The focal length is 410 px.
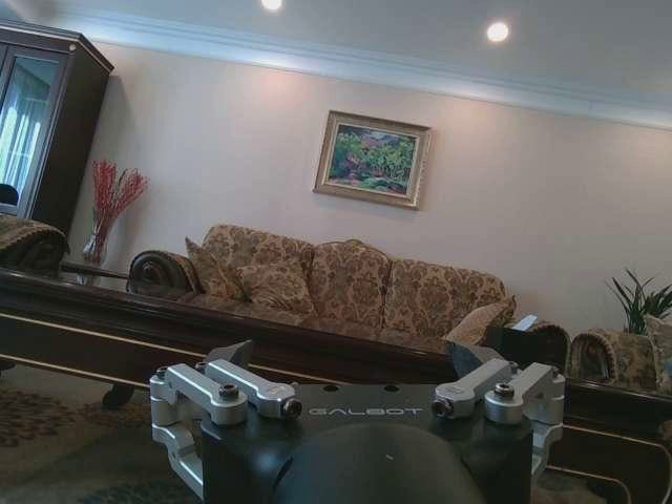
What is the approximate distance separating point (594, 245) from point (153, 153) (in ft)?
10.81

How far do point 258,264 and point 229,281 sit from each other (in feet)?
1.15

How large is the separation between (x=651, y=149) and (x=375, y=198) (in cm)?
205.0

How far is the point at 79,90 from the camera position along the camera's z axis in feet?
9.41

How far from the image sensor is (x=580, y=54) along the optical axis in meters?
2.67

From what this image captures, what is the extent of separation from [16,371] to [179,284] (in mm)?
757

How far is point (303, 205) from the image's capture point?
3.00m

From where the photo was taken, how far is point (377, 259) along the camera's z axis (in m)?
2.69

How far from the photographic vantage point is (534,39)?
8.579 feet

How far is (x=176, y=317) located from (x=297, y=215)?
2.14 meters

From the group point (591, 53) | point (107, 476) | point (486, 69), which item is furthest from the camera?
point (486, 69)

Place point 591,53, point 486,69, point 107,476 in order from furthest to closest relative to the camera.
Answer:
1. point 486,69
2. point 591,53
3. point 107,476

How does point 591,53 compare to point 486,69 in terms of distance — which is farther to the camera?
point 486,69

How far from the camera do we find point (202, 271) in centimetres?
219.7

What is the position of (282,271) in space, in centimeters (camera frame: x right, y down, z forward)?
(-29.4, 10.1, 250.6)

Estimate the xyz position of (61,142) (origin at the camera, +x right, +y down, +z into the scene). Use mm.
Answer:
(-1857, -776, 2793)

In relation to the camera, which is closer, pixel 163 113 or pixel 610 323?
pixel 610 323

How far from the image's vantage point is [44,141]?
270.8cm

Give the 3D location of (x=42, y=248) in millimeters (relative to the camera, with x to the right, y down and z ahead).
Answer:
(-1195, -27, 1680)

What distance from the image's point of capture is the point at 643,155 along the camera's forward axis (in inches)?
116.37

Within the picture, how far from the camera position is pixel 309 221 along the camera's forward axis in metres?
2.98

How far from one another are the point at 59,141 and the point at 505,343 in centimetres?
304.7

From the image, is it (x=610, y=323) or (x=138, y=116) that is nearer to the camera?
(x=610, y=323)
